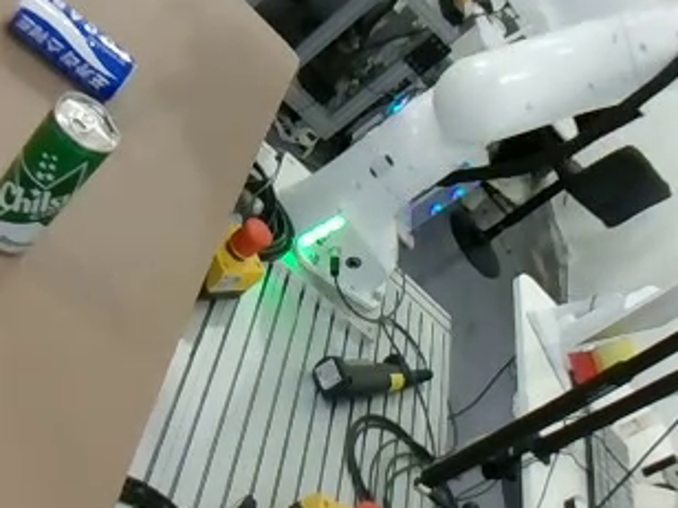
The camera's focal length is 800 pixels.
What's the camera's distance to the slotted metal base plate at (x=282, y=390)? About 869 millimeters.
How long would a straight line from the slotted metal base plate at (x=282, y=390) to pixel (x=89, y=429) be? About 308 millimeters.
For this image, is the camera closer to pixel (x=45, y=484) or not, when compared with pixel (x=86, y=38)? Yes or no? Yes.
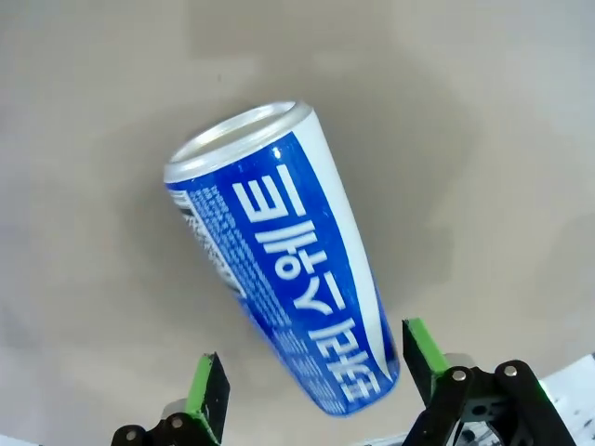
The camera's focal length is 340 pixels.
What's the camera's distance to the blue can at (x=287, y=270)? About 104 millimeters.
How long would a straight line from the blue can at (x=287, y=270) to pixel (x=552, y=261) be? About 196 millimeters.
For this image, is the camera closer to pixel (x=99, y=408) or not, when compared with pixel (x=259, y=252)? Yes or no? No.
